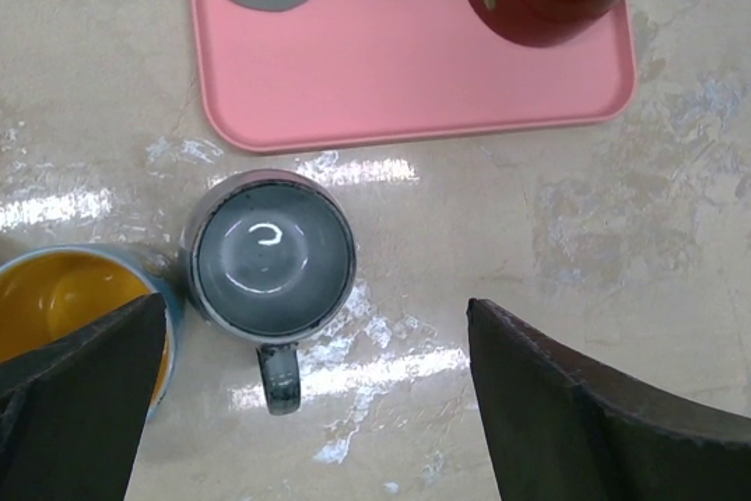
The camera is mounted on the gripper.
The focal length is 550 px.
Operator: From the camera's perspective, does the pink tray at column 386, row 58 sit right or left of the hand?
Robot: right
Operator: Does the pink tray at column 386, row 58 appear to the left or to the right of the glazed grey ceramic mug at column 269, row 263 in the frame?
Robot: right
Operator: For moving the glazed grey ceramic mug at column 269, row 263 to the pink tray at column 386, row 58, state the direction in the image: up or down.
Robot: up
